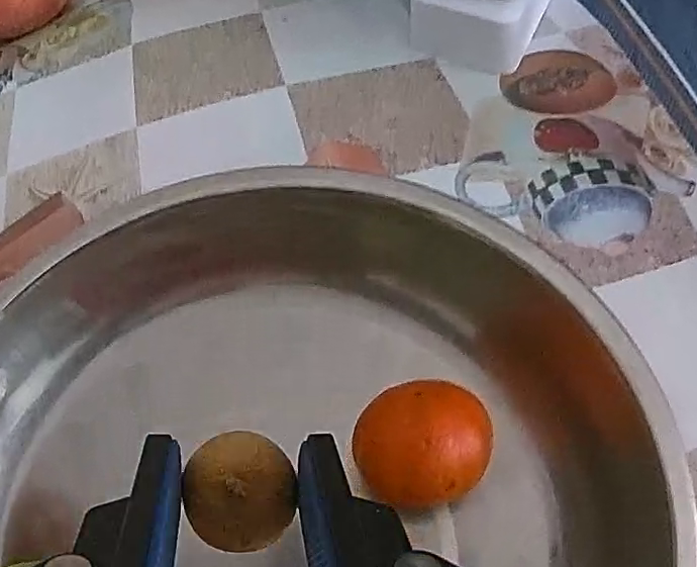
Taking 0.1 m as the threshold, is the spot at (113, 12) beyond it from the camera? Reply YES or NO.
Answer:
YES
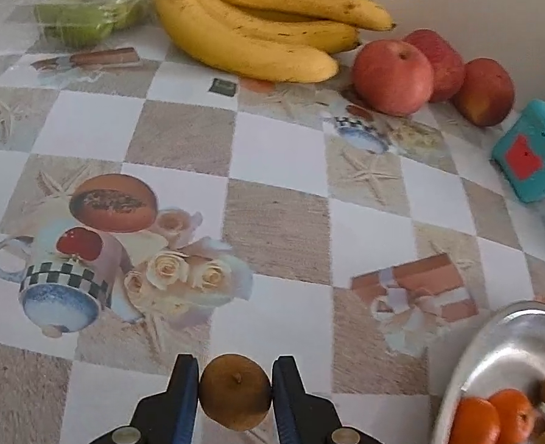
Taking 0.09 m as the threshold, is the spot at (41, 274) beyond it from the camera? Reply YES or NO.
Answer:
YES
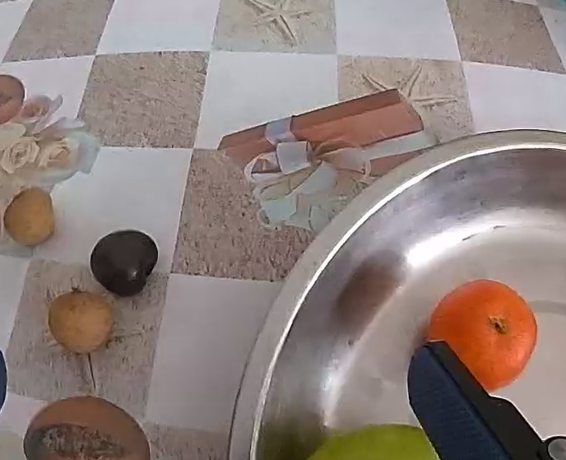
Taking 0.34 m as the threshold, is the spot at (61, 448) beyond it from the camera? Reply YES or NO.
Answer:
NO
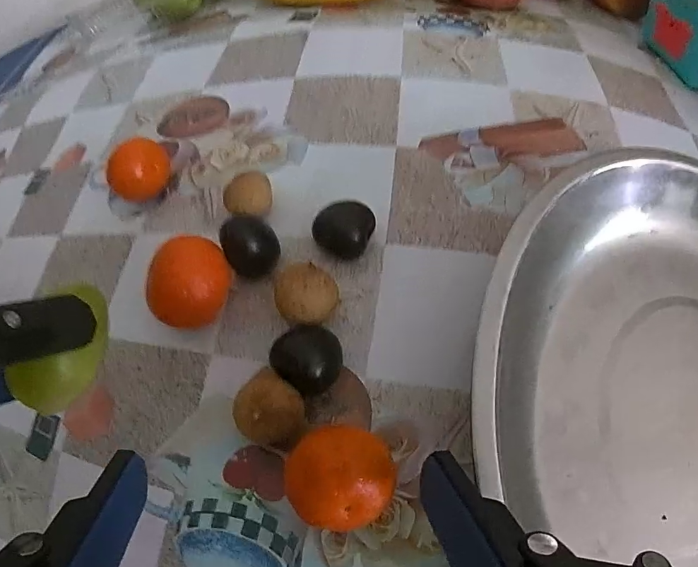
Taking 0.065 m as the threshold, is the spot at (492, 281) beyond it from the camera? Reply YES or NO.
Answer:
YES
